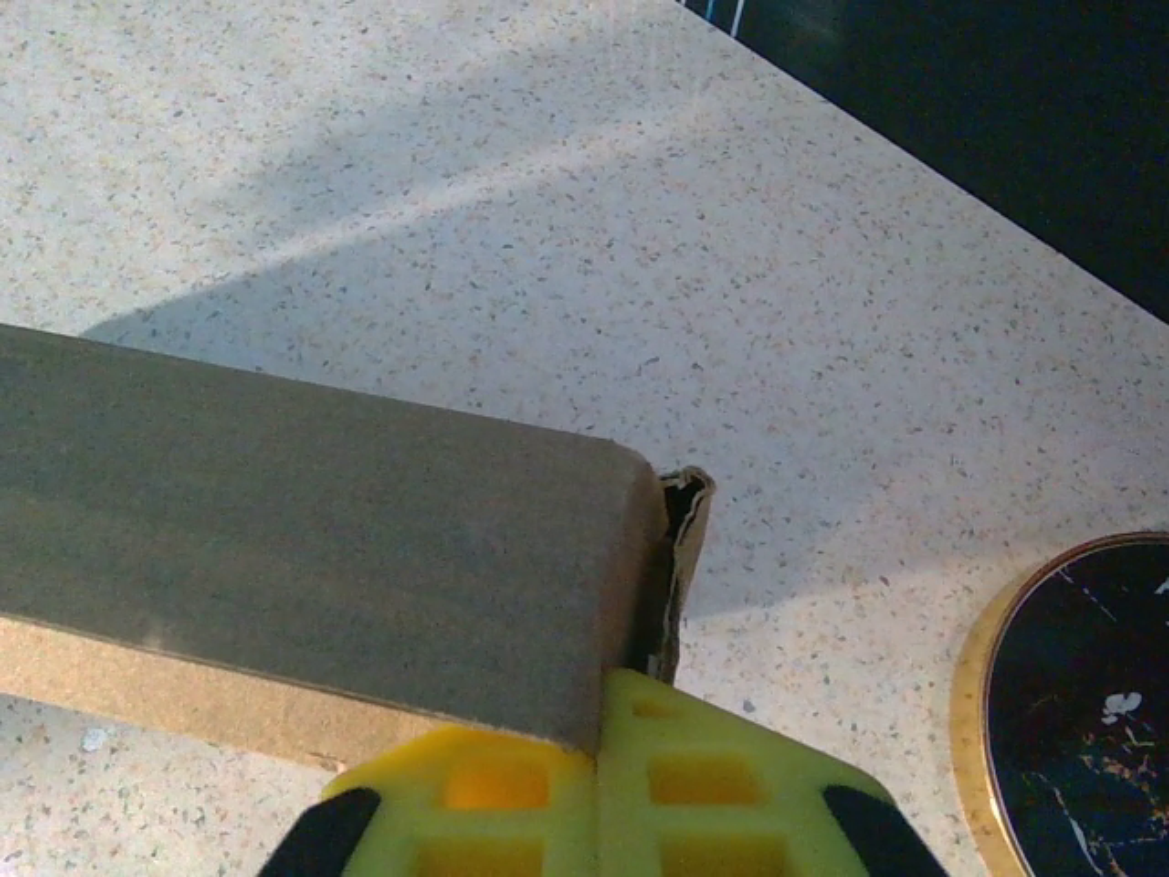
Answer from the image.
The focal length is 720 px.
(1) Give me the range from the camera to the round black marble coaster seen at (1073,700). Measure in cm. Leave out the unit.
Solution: 22.8
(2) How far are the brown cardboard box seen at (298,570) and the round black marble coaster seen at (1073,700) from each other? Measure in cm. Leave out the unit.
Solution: 24.8
